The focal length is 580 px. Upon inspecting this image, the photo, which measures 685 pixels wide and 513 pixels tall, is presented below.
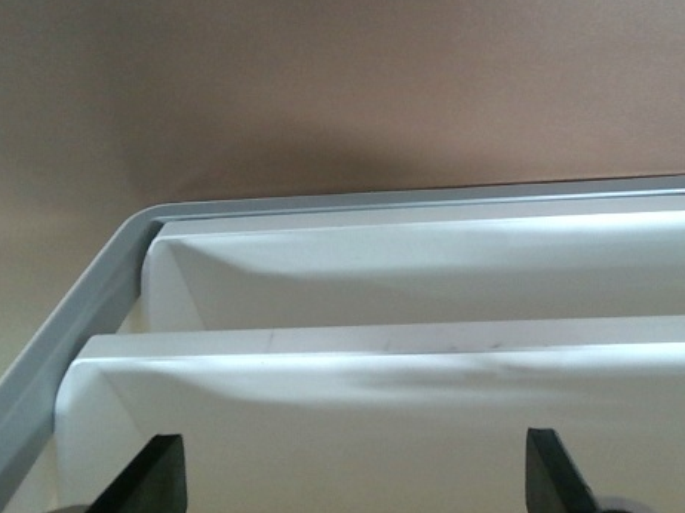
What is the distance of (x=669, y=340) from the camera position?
0.557 ft

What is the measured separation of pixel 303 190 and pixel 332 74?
2.20 inches

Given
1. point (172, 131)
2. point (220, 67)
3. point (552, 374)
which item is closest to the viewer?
point (552, 374)

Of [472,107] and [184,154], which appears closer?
[472,107]

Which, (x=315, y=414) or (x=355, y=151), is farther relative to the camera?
(x=355, y=151)

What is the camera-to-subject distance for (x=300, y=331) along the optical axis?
0.645 feet

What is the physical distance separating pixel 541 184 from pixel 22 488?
0.210 m

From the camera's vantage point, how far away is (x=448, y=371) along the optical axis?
0.599 ft

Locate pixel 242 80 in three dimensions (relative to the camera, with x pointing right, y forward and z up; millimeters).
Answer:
(-38, 223, 68)

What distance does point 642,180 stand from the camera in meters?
0.222

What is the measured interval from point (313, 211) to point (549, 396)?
12.0 centimetres

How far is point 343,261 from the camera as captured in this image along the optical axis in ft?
0.797

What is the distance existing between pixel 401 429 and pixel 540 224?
9.5 cm

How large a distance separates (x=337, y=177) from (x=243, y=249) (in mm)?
50

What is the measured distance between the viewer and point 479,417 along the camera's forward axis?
192 millimetres

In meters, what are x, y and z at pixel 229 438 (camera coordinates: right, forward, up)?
(-0.040, 0.212, -0.064)

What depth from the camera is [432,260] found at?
0.237 m

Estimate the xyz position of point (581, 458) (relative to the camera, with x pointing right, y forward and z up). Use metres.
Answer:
(0.083, 0.196, -0.070)

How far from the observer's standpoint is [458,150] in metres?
0.229

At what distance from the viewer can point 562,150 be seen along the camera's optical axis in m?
0.223

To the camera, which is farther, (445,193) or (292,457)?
(445,193)

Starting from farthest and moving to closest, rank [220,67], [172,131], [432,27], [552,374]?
[172,131], [220,67], [432,27], [552,374]

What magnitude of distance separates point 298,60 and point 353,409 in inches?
5.04
